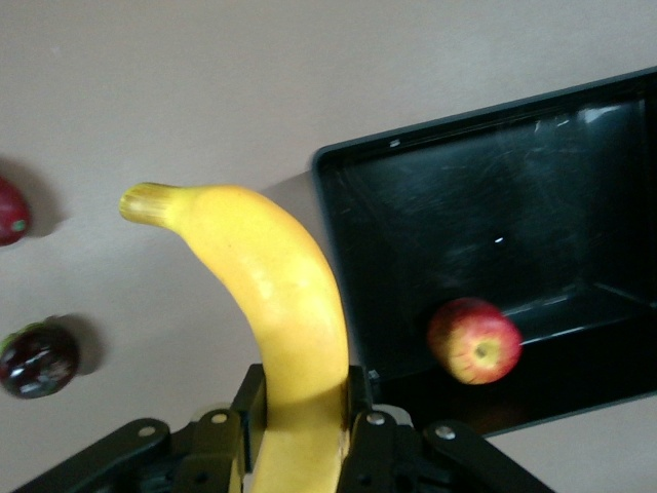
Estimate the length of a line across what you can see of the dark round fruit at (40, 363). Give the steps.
Physical size ≈ 6.4 cm
Edge pixels: (40, 323), (40, 397)
Size in the image = 397 − 323 = 74 px
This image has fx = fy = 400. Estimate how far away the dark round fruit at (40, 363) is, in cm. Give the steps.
Distance = focal length × physical size / size in the image = 400 × 6.4 / 74 = 34.6 cm
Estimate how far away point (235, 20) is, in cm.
33.1
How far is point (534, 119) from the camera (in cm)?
35.8
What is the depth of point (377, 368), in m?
0.401
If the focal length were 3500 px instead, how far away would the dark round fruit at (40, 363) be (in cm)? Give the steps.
Distance = focal length × physical size / size in the image = 3500 × 6.4 / 74 = 302.7 cm
